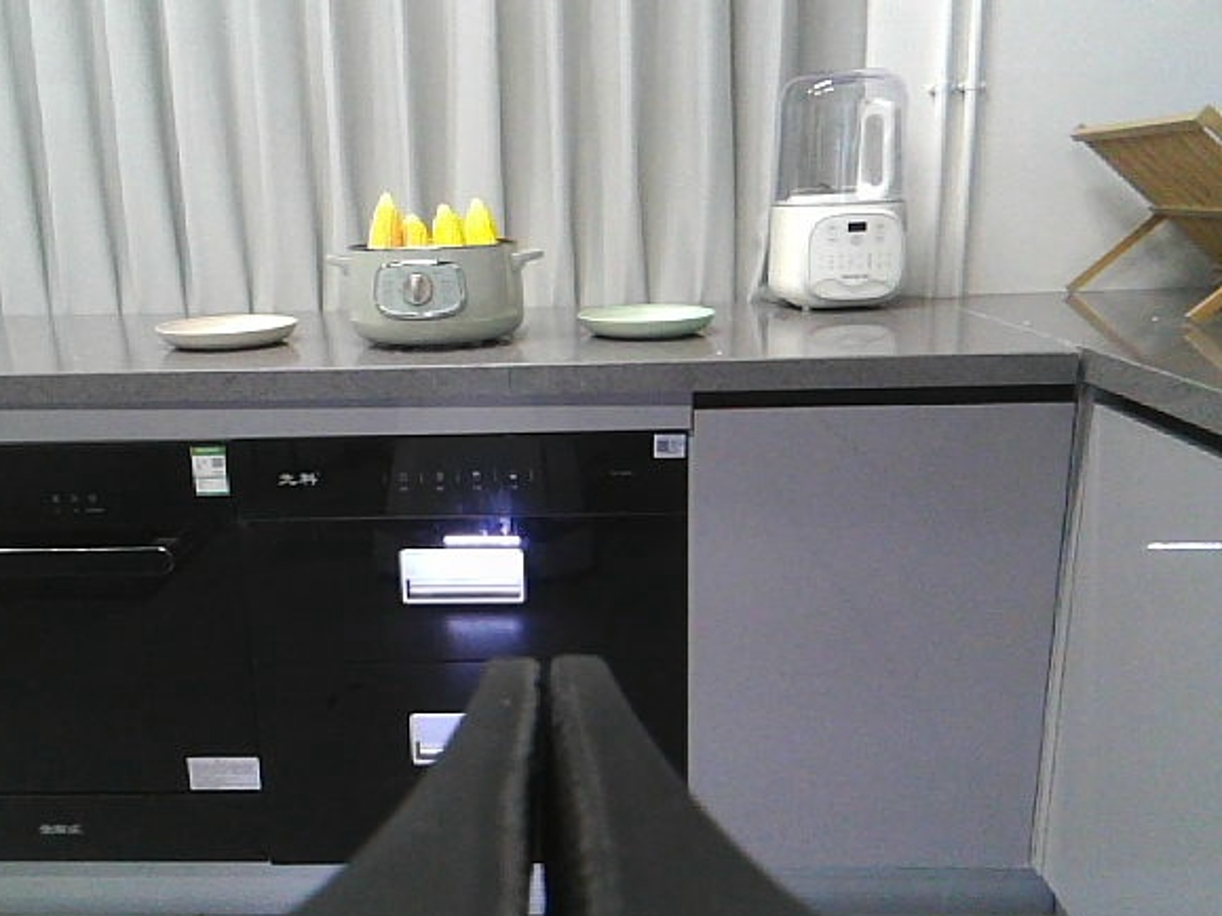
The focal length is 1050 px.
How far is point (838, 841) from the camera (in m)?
1.443
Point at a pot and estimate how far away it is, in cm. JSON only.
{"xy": [412, 294], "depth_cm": 143.4}
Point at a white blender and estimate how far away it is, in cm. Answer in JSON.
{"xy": [834, 243], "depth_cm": 164.7}
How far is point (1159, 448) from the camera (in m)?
1.105
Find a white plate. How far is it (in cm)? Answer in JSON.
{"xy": [239, 336], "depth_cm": 144.6}
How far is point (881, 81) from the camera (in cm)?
163.7
